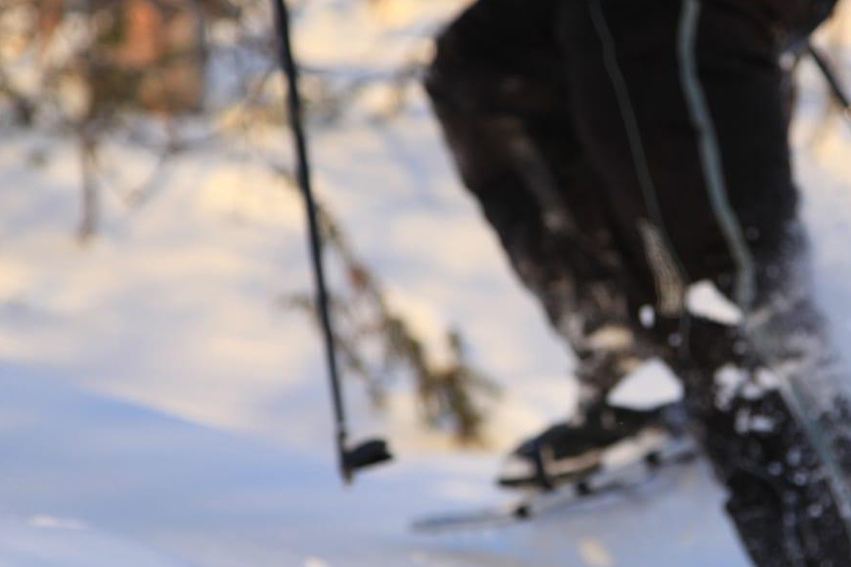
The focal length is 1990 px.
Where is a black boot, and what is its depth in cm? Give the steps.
Position in the image: (594, 445)
Edges: (497, 477), (685, 419)
Size in pixels = sqrt((685 - 497)^2 + (477 - 419)^2) = 197 px
Actual size ≈ 21.4 cm
Distance from the camera = focal length * actual size / size in pixels = 1990 * 21.4 / 197 = 216.2 cm
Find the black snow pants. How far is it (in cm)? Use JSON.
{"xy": [689, 265], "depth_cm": 190.7}
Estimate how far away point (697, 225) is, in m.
1.889
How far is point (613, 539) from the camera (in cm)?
223.3
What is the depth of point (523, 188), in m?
2.142
